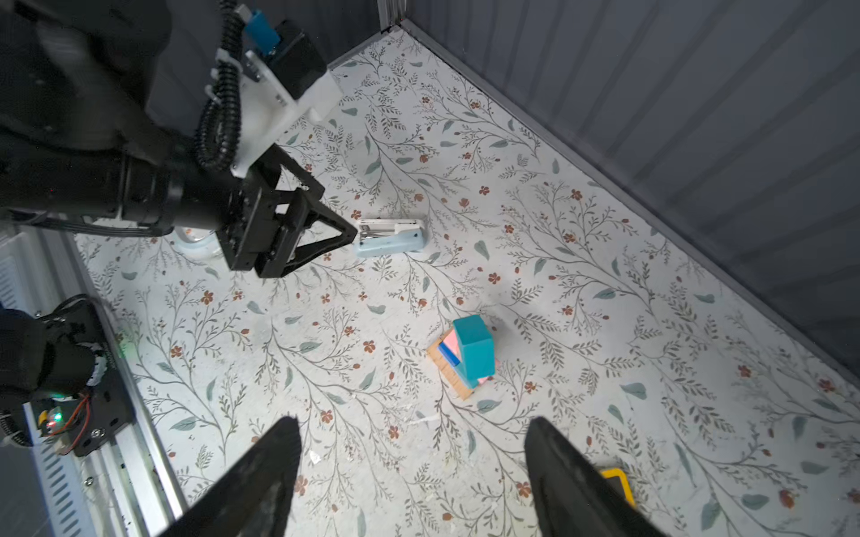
What does the teal block at pixel [470, 329] measure across? In centimetres, please.
Answer:
Roughly 3.2 cm.
Estimate the camera's range to the teal block at pixel [470, 329]. In centimetres, please.
Answer:
Roughly 30.2 cm.
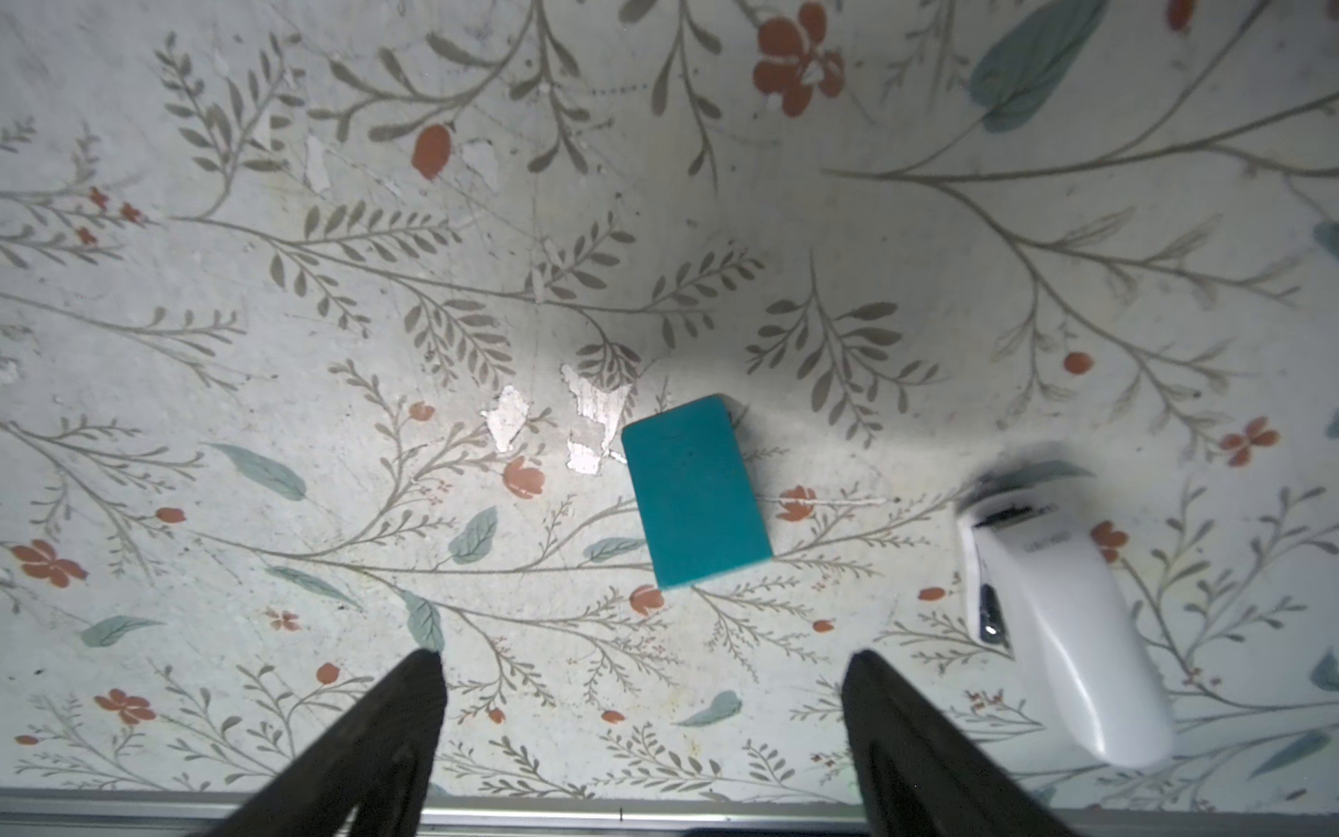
Estimate the camera's range to the teal block. In centimetres, please.
Answer:
Roughly 11.7 cm.
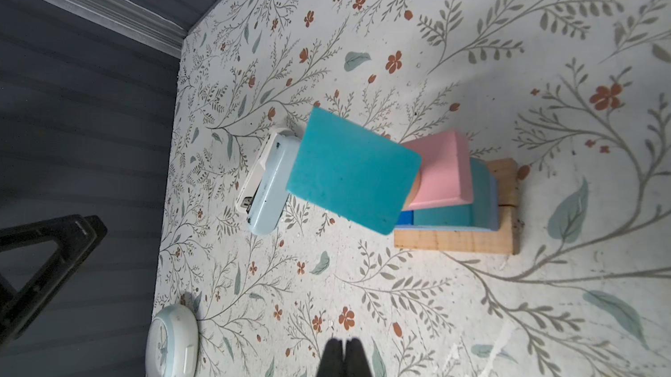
Estimate the camera's range to the pink block at pixel [445, 189]. In centimetres, please.
Answer:
Roughly 12.7 cm.
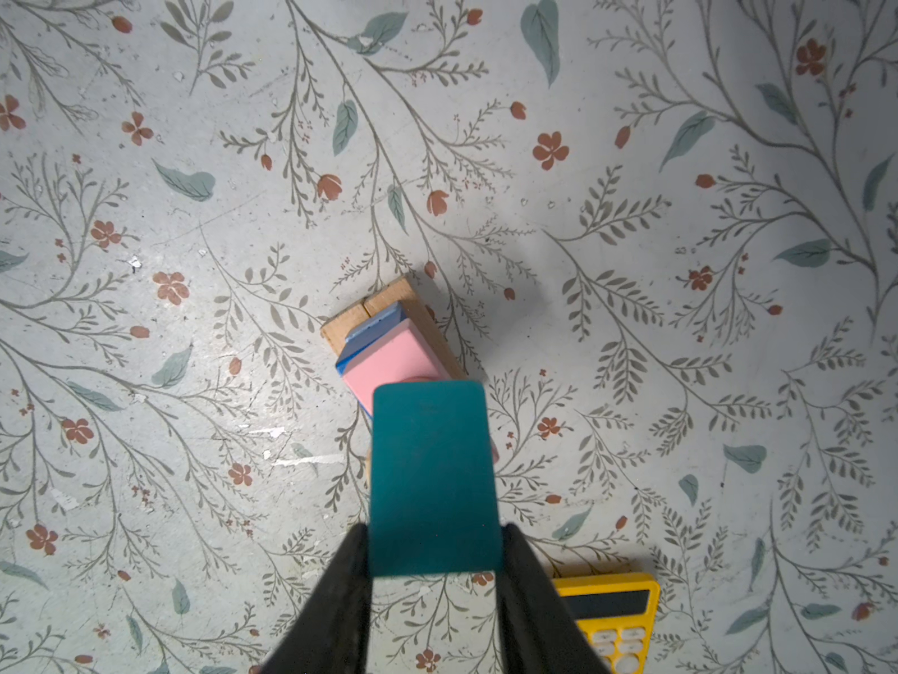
Estimate the camera's range to the yellow calculator. In centimetres, please.
Answer:
Roughly 24.0 cm.
